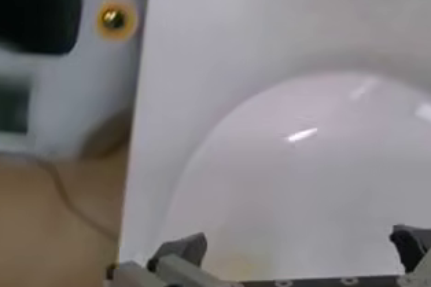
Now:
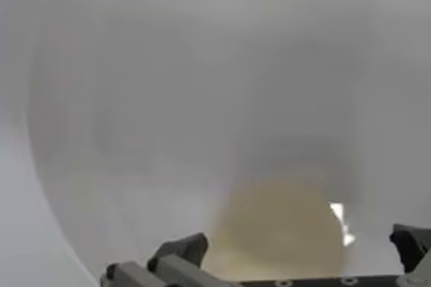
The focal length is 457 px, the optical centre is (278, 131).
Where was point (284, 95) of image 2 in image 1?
[334, 256]
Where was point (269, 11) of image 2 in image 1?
[318, 198]
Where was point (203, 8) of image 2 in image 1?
[272, 201]
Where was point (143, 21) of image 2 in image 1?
[232, 214]
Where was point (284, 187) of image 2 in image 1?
out of view
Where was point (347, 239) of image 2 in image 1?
out of view
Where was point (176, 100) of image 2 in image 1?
[259, 267]
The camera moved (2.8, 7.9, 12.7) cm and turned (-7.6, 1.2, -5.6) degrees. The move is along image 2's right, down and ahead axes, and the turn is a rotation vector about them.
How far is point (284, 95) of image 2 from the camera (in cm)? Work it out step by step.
Match in image 1: (334, 256)
Lens distortion: small
With the camera's turn undone = (334, 256) rotated by (7.6, -1.2, 5.6) degrees = (314, 197)
Shift in y = 197 - 95 = 102 px
Pixels from centre = 197 - 131 = 66 px
Depth = (focal length * move down - pixels from centre * move ahead) / shift = (457 * 7.9 - 66 * 12.7) / 102 = (3610.3 - 838.2) / 102 = 2772.1 / 102 = 27.2 cm
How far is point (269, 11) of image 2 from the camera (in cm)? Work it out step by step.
Match in image 1: (318, 198)
Lens distortion: small
With the camera's turn undone = (318, 198) rotated by (7.6, -1.2, 5.6) degrees = (304, 140)
Shift in y = 140 - 11 = 129 px
Pixels from centre = 140 - 131 = 9 px
Depth = (focal length * move down - pixels from centre * move ahead) / shift = (457 * 7.9 - 9 * 12.7) / 129 = (3610.3 - 114.3) / 129 = 3496 / 129 = 27.1 cm
